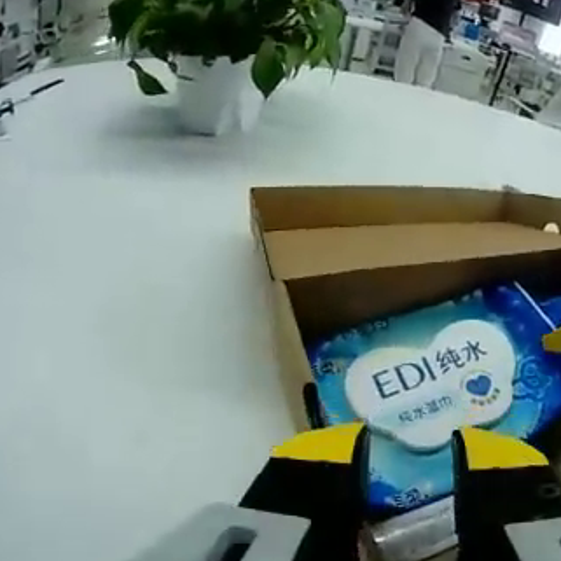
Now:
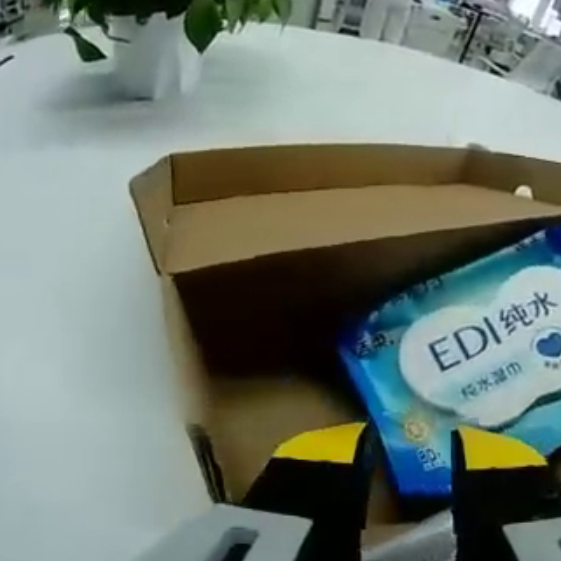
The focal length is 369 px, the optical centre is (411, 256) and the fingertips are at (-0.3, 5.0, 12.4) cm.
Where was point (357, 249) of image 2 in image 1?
[420, 270]
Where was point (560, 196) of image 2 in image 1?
out of view
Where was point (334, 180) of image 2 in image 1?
[391, 217]
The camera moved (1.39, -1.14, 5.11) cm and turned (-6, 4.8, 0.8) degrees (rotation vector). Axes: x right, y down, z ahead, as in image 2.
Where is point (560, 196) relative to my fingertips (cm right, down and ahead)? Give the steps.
Same point in image 1: out of view, so can't triangulate
Depth ≈ 30.2 cm
Right of the camera ≈ 13.0 cm
Down from the camera ≈ -5.3 cm
Offset = (right, down, depth) - fingertips = (13.0, -5.3, 30.2) - (-0.3, 5.0, 12.4) = (13.3, -10.3, 17.8) cm
Between the fingers? no
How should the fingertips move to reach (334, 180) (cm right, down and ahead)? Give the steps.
Same point in image 1: (391, 217)
Lens distortion: too large to triangulate
Depth ≈ 30.7 cm
Right of the camera ≈ -6.6 cm
Down from the camera ≈ -6.5 cm
Offset = (right, down, depth) - fingertips = (-6.6, -6.5, 30.7) - (-0.3, 5.0, 12.4) = (-6.3, -11.5, 18.3) cm
Between the fingers? no
